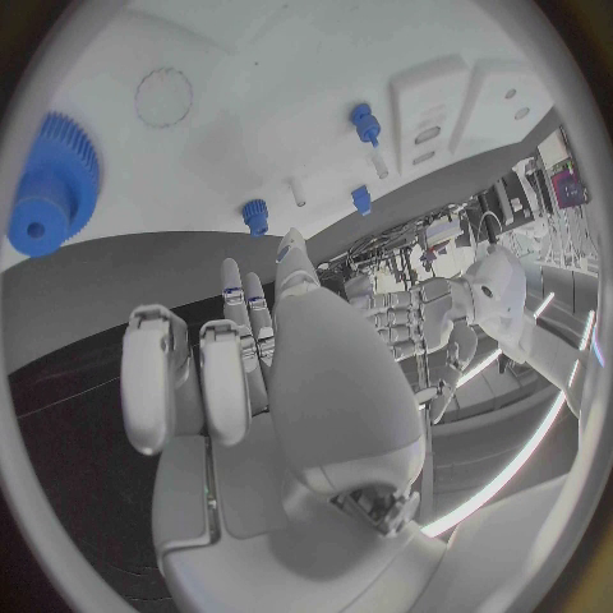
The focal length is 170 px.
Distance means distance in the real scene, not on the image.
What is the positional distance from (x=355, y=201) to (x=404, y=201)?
18.0 centimetres

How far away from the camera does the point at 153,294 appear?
0.701 ft

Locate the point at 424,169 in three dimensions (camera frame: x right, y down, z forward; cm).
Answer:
(15.1, -13.5, 15.4)

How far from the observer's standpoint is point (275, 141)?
83mm

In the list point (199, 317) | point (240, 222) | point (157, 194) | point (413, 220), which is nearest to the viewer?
point (157, 194)

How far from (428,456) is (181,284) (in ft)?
10.45

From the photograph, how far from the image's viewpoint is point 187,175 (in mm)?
75

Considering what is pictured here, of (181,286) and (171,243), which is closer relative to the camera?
(171,243)

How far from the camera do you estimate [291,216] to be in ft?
0.62

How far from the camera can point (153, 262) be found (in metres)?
0.14

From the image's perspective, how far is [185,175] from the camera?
0.07 m

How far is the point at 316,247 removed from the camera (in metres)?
0.40

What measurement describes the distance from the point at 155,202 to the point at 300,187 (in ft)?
0.35

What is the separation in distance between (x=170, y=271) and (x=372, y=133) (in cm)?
23.7

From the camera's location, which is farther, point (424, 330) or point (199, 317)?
point (199, 317)

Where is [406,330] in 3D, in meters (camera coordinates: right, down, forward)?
(0.150, 0.027, 0.219)

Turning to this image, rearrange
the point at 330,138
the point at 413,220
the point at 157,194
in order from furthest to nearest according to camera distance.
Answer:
the point at 413,220
the point at 330,138
the point at 157,194

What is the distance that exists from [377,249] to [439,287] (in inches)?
17.82

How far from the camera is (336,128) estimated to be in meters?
0.09

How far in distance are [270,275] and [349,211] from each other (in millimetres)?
318

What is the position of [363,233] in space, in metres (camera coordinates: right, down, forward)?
(0.171, -0.163, 0.444)

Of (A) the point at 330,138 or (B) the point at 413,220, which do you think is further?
(B) the point at 413,220

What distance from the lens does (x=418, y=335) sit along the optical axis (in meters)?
0.21
